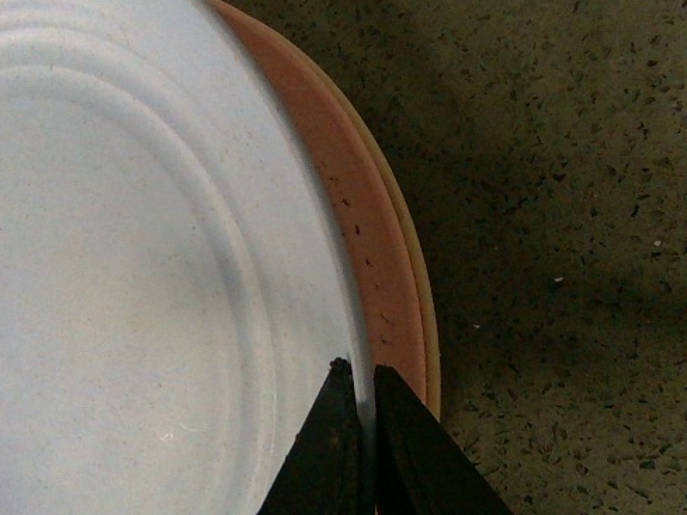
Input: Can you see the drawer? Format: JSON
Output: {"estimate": false}
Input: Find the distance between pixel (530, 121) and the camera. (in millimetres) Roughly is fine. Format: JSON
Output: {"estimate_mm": 147}
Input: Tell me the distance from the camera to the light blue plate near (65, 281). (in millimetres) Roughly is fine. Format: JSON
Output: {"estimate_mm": 136}
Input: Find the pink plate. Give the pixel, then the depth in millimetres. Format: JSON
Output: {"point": [380, 254], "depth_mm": 133}
